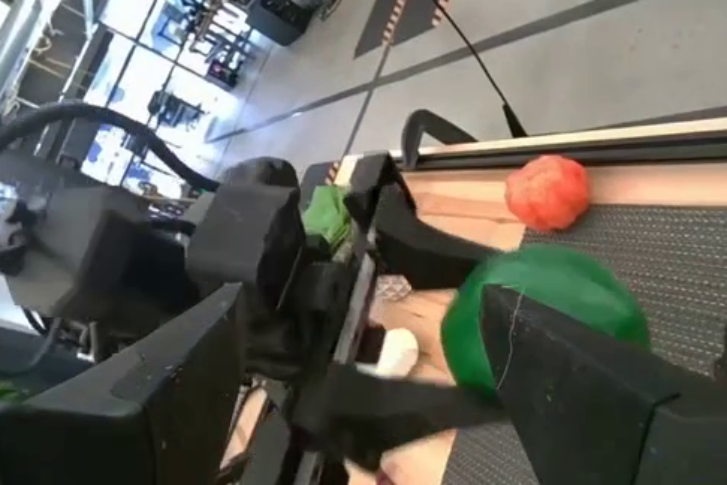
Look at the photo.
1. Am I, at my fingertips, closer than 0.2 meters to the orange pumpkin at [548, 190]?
No.
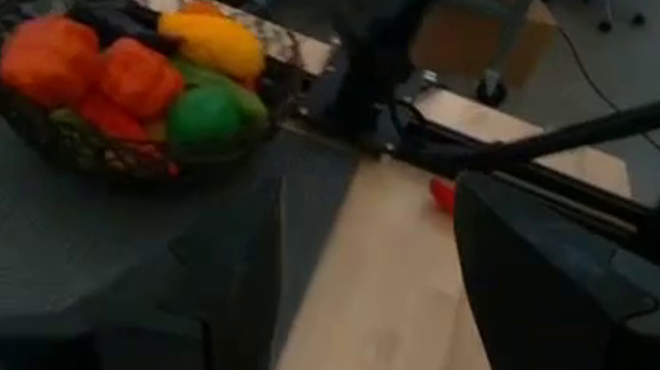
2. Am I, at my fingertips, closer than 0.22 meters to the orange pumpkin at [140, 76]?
No.
